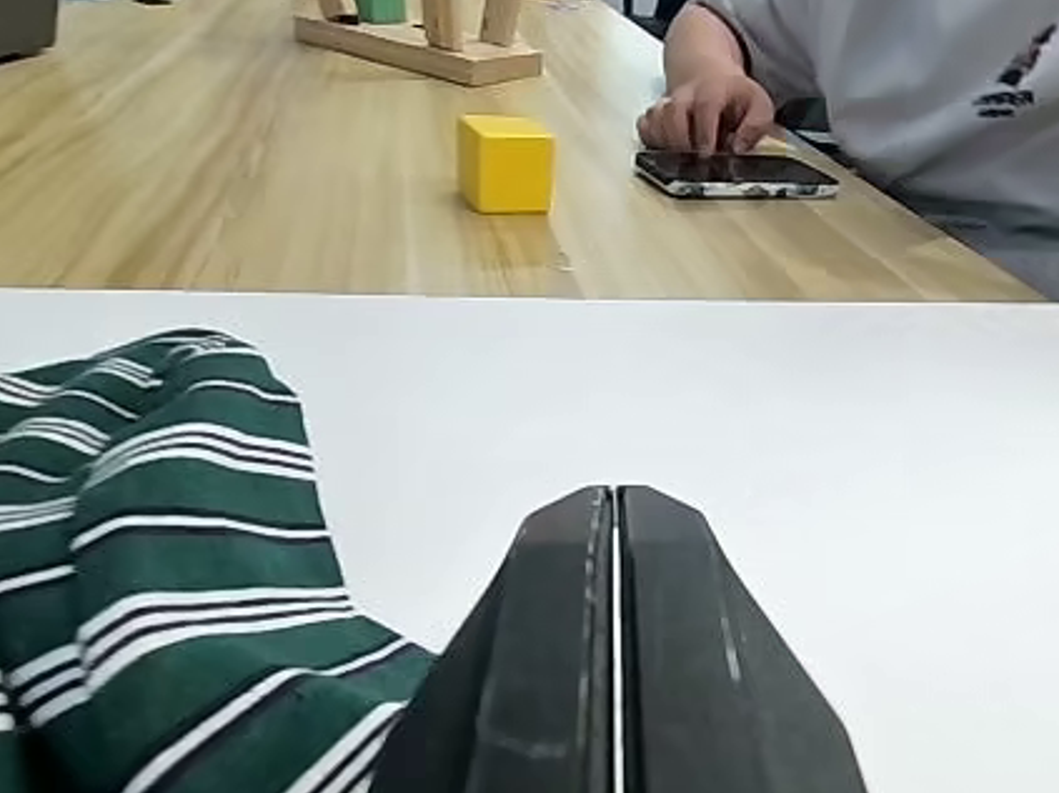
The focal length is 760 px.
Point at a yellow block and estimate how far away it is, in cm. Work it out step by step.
Pixel: (509, 161)
Opposite edges: (505, 116), (505, 213)
Apparent size = 213 - 116 = 97 px
True size ≈ 5.0 cm
Depth = focal length * true size / apparent size = 760 * 5.0 / 97 = 39.2 cm
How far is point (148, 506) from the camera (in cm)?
14.7
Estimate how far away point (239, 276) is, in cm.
32.3
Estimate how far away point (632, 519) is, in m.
0.082
